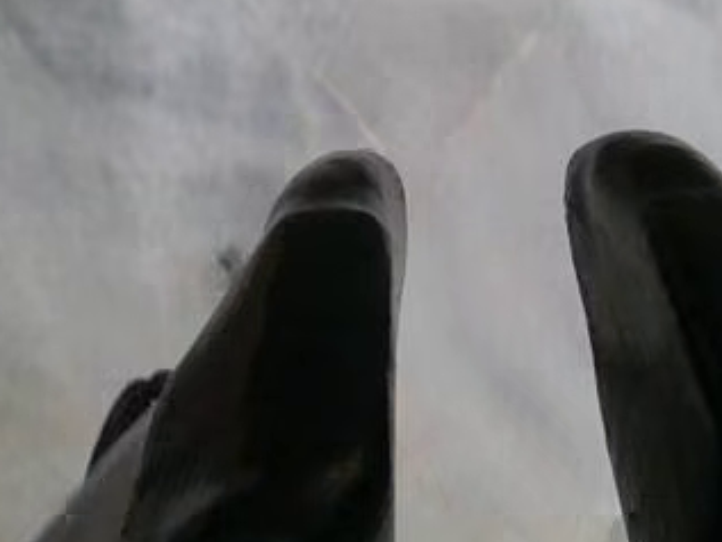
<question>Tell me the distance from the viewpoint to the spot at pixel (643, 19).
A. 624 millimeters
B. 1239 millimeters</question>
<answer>A.</answer>
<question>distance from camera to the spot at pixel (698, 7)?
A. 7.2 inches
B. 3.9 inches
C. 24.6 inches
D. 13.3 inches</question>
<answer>C.</answer>
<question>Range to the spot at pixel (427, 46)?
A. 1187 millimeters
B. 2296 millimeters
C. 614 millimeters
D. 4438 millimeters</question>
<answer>C.</answer>
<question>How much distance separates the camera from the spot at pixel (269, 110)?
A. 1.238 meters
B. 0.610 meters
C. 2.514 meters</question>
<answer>B.</answer>
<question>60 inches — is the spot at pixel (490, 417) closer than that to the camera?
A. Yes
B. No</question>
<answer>A.</answer>
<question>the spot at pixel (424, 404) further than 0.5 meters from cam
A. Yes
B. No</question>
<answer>A.</answer>
